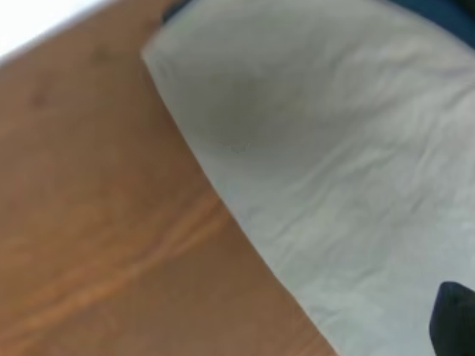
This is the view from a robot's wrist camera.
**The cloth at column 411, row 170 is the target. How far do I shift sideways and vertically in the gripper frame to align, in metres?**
right by 0.191, then down by 0.118

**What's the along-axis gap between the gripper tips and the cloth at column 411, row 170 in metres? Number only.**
0.307

